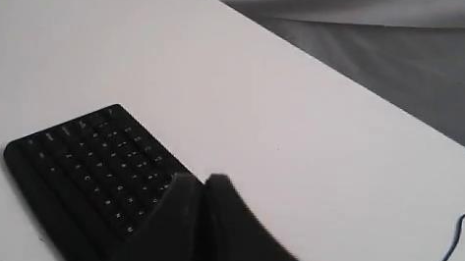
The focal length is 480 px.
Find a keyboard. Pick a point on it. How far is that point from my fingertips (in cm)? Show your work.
Where the fingertips would meet: at (201, 234), depth ~ 12.0 cm
Keyboard: at (91, 175), depth ~ 47.3 cm
Ahead = object depth - fingertip depth = 47.3 - 12.0 = 35.3 cm
Right of the fingertips ~ -10.2 cm
Down from the fingertips ~ 4.2 cm
Total distance = sqrt(ahead**2 + right**2 + down**2) = sqrt(35.3**2 + (-10.2)**2 + 4.2**2) = 37.0 cm
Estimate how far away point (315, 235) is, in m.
0.48
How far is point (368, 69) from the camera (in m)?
1.26
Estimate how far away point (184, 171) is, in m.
0.50
